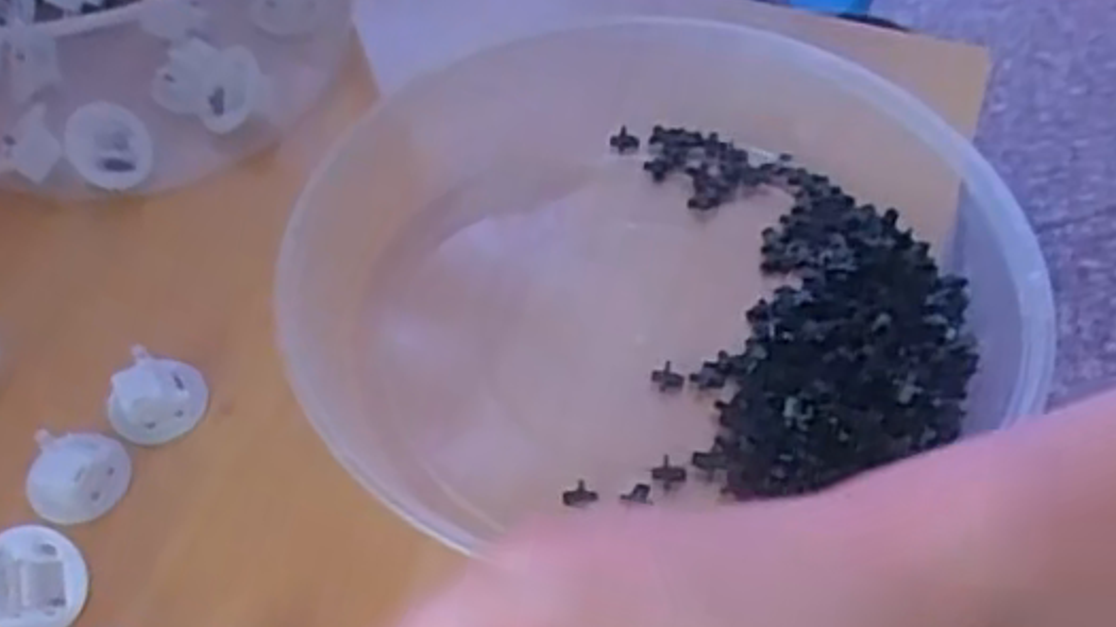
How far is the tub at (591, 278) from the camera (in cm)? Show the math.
Endpoints: (281, 352), (999, 174)
Actual size ≈ 24.9 cm
Apparent size = sqrt((999 - 281)^2 + (352 - 174)^2) = 740 px
Focal length ≈ 1190 px
Distance from the camera = focal length * actual size / apparent size = 1190 * 24.9 / 740 = 40.0 cm
